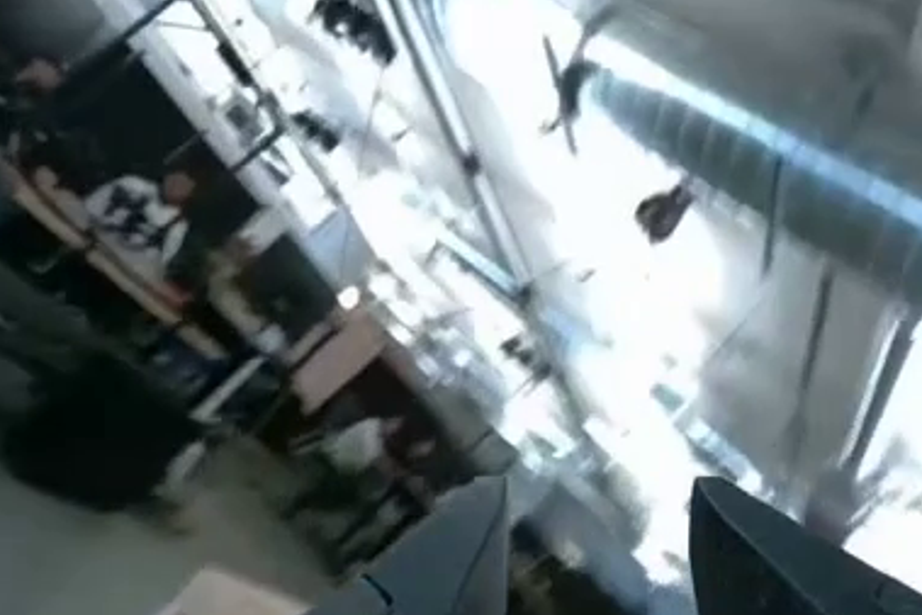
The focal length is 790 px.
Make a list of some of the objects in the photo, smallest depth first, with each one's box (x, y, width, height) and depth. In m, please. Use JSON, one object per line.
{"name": "black bag", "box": [2, 357, 197, 153], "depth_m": 3.215}
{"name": "wooden desk", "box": [292, 309, 100, 107], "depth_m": 5.147}

